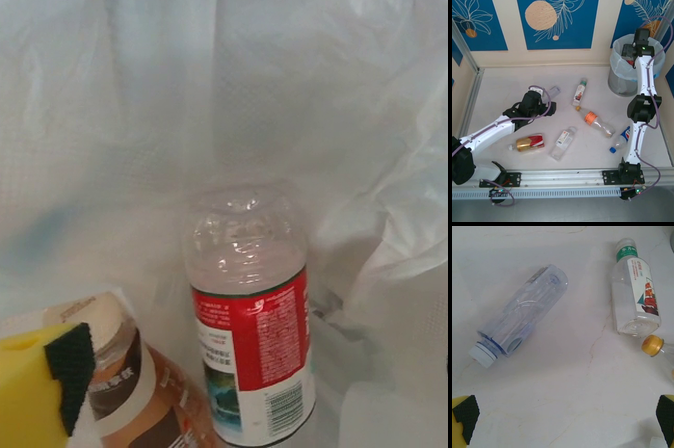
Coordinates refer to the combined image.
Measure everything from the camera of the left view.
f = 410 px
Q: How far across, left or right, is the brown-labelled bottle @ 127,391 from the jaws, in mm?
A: 68mm to the left.
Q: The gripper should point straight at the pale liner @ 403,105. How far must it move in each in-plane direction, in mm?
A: 45mm to the right and 38mm up.
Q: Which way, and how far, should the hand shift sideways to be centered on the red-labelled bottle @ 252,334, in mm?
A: 8mm to the left.
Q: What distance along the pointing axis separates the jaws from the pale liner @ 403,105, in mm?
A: 71mm.
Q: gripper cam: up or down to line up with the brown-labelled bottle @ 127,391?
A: Down.
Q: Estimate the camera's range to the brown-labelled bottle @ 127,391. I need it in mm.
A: 196mm.
